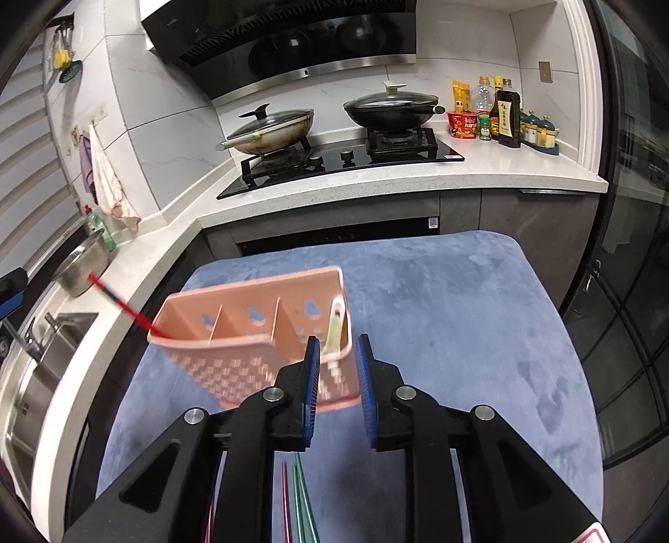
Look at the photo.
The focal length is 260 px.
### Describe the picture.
A black gripper is over a blue-grey surface with a pink divided holder and thin sticks, in a kitchen with a curved counter and a gas stove.

### Would you say the spot at pixel 269,237 is behind the red chopstick @ 121,303, depth-wise, from the camera's view?
Yes

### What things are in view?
A pink divided holder, a white-handled utensil, red and green sticks, two pans on a gas stove, bottles, a metal bowl, a sink, hanging cloths and a range hood are in view.

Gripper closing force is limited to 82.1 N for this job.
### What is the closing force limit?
82.1 N

### From the viewpoint of this shot, is the pink utensil holder @ 251,318 under 0.6 metres away?
Yes

### Estimate how far from the lens the point @ 439,301 is. Answer in meters.
It's about 0.344 metres away.

### Quick check: how far is the red chopstick @ 121,303 from the white utensil @ 335,326 in meters?
Close to 0.204 metres.

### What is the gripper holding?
The gripper's jaws are open with nothing held between them.

